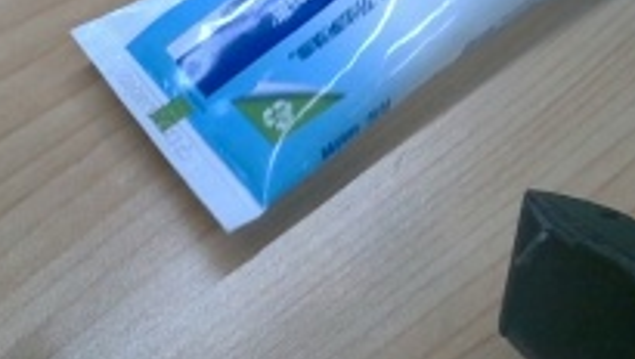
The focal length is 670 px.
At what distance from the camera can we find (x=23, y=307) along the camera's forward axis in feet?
0.38

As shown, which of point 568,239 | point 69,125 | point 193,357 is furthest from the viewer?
point 69,125

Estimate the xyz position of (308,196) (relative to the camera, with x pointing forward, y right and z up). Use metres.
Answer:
(0.138, -0.002, -0.004)

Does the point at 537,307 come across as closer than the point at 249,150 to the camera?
Yes

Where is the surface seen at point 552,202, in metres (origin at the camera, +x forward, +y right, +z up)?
(0.099, 0.032, -0.003)

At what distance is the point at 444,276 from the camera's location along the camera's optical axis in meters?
0.13

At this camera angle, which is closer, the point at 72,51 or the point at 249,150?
the point at 249,150

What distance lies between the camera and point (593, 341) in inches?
3.44

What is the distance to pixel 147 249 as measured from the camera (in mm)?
125

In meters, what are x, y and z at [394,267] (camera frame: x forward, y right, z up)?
(0.133, 0.014, -0.017)

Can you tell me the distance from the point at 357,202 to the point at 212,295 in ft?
0.12

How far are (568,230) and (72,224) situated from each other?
3.37 inches

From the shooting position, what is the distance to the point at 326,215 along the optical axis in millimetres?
136

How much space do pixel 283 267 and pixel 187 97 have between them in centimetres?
3.9

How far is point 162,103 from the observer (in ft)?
0.43

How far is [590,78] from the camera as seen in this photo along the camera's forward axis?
0.549 feet

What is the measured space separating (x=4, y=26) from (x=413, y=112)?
95mm

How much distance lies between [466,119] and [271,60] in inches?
1.85

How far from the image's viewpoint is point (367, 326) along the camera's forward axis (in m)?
0.12

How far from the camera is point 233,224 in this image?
121 millimetres

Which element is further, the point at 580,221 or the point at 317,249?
the point at 317,249

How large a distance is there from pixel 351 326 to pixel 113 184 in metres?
0.05

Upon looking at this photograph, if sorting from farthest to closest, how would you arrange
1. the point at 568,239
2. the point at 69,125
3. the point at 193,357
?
the point at 69,125
the point at 193,357
the point at 568,239
